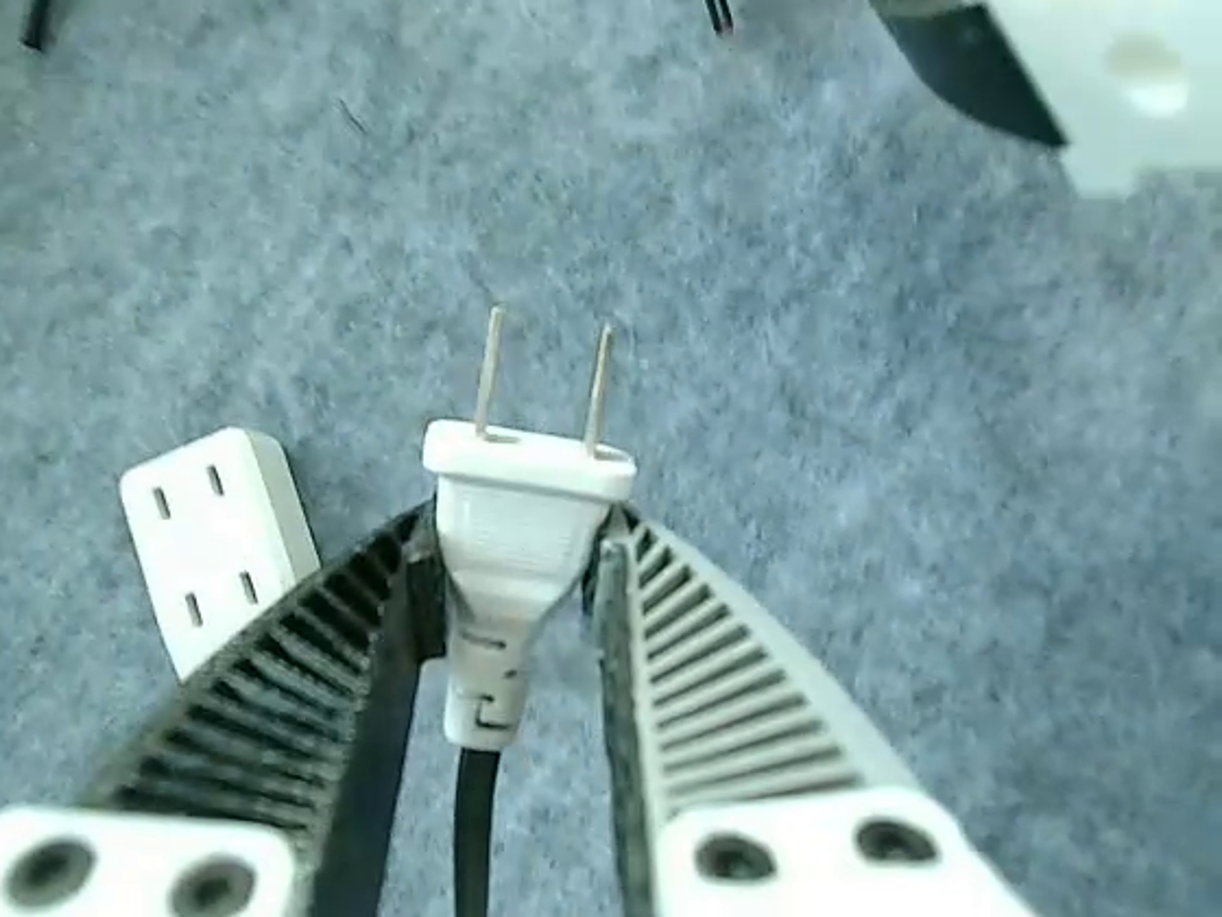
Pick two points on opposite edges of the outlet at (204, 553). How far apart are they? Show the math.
Actual size ≈ 3.3 cm
Endpoints: (142, 574), (306, 520)
Apparent size = √((306 − 142)² + (574 − 520)²) = 173 px
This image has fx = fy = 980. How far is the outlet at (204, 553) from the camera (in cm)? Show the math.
Depth = focal length × actual size / apparent size = 980 × 3.3 / 173 = 18.7 cm
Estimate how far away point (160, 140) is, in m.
0.238
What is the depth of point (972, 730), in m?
0.178
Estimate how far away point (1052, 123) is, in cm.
12.3
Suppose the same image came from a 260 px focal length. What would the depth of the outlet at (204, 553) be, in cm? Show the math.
Depth = focal length × actual size / apparent size = 260 × 3.3 / 173 = 5.0 cm
